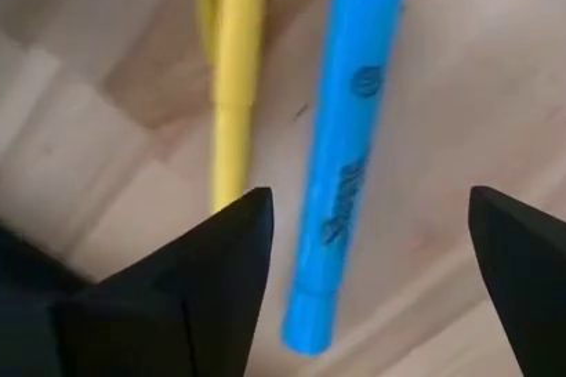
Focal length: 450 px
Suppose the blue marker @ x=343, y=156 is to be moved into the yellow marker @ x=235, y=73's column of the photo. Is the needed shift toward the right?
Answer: No
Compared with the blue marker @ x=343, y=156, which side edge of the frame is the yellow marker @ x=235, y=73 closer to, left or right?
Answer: Left
